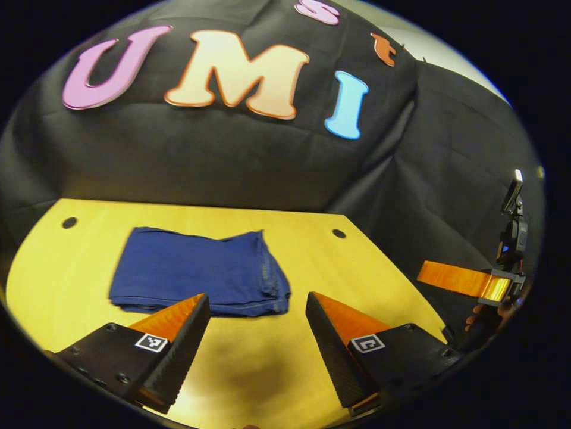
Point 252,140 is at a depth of 45 cm.
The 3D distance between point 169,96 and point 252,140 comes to 25 cm.
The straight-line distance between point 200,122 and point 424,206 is 79 cm.
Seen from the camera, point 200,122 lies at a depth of 37 cm.
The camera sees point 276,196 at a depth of 59 cm.
